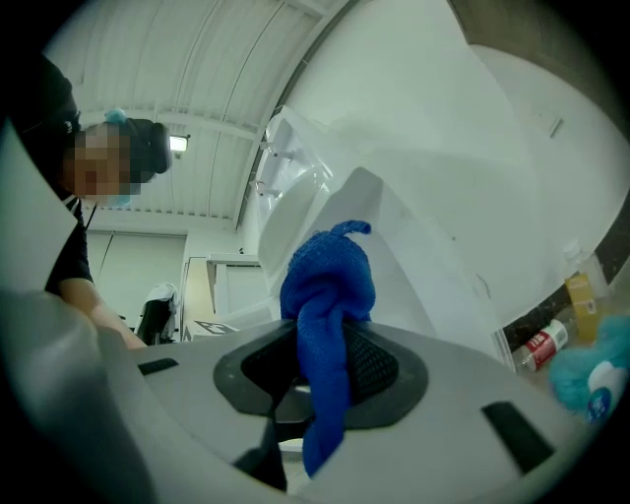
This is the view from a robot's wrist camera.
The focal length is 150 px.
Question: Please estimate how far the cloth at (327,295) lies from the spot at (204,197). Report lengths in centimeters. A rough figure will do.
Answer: 295 cm.

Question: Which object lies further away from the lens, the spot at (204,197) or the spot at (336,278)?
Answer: The spot at (204,197).

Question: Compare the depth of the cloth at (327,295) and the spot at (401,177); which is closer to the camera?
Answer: The cloth at (327,295).

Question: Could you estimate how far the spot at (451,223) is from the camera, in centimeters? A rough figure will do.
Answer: 30 cm.

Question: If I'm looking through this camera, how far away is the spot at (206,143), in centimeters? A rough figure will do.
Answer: 150 cm.

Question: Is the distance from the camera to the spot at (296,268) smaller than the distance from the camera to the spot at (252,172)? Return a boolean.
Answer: True

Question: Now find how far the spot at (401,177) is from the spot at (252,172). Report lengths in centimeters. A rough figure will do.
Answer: 243 cm.

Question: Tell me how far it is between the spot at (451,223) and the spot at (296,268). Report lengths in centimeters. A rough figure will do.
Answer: 41 cm.

